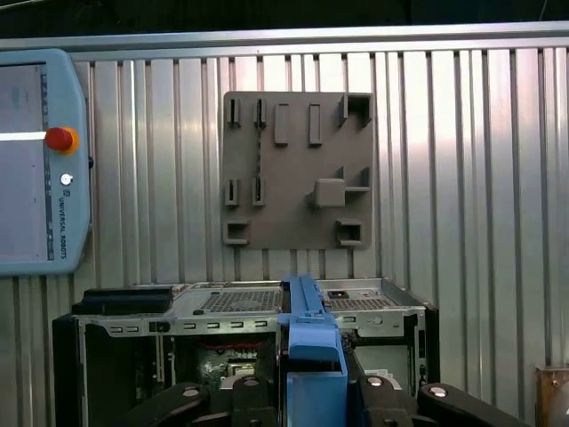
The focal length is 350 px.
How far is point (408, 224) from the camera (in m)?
0.494
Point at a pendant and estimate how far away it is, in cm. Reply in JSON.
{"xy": [40, 160], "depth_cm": 45.7}
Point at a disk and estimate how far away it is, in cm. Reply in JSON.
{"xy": [307, 330], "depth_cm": 13.8}
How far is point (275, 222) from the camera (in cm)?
48.7
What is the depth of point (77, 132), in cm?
44.9
